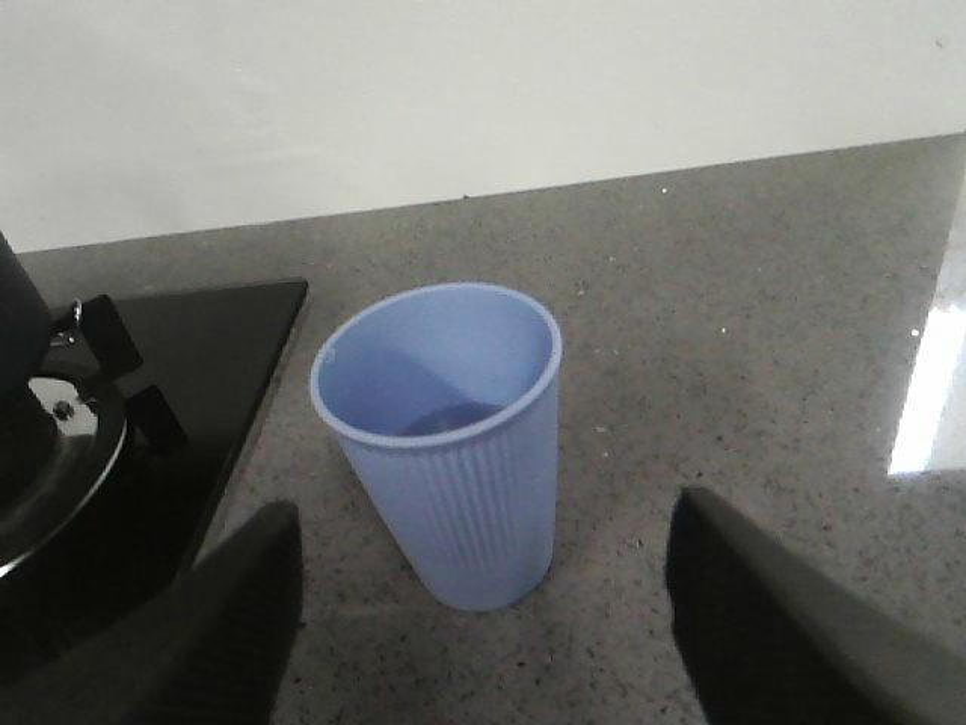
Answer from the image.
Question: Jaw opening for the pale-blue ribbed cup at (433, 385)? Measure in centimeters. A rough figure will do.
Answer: 7 centimeters.

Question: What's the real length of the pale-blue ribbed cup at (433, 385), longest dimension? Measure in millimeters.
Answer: 116 millimeters.

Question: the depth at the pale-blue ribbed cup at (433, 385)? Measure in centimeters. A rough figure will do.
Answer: 28 centimeters.

